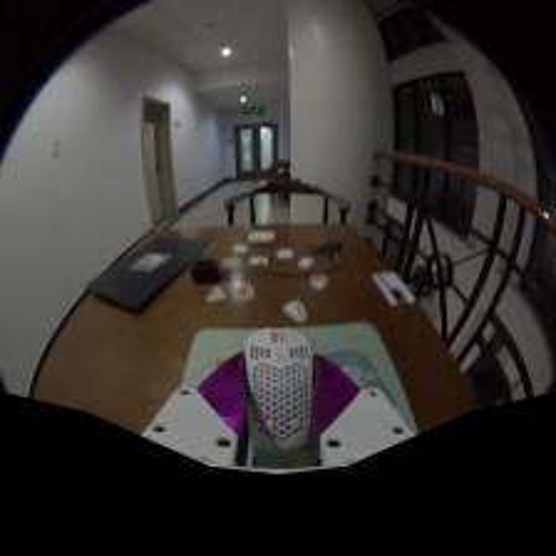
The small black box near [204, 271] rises 3.2 cm from the tabletop.
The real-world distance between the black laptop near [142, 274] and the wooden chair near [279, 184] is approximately 103.9 cm.
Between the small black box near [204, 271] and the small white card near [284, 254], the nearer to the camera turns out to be the small black box.
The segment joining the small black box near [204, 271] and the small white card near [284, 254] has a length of 19.3 cm.
